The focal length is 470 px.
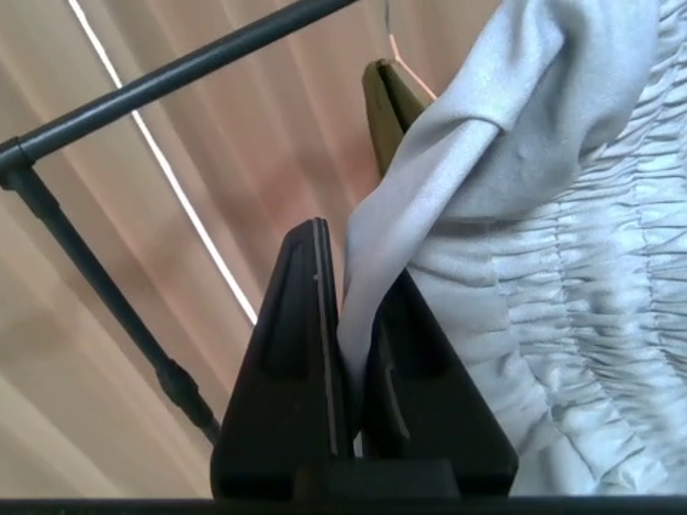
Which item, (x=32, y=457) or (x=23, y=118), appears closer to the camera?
(x=23, y=118)

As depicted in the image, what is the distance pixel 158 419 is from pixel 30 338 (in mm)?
263

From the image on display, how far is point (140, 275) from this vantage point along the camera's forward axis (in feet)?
2.21

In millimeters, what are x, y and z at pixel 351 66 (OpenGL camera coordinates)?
(11, 276, -673)

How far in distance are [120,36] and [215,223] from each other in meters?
0.27

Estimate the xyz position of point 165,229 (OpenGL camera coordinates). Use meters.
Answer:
(-0.259, 0.041, -0.656)

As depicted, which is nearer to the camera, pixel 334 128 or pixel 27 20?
pixel 27 20

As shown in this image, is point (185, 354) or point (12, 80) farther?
point (185, 354)

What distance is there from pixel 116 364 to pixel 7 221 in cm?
27.7

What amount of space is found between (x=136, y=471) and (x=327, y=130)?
706 millimetres

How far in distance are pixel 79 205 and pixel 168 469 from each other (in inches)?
21.49

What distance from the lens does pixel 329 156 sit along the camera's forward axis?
2.384ft

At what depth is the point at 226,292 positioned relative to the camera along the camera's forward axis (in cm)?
73.9

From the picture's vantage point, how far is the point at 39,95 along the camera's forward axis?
1.710 feet

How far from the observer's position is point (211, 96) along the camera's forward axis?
60.9 centimetres

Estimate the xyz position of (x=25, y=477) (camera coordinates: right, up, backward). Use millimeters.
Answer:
(-544, -377, -738)

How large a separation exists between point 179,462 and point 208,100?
665 mm

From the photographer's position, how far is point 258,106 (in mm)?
636

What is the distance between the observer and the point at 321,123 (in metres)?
0.69

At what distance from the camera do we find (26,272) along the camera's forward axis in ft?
1.98

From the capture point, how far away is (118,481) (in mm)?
819
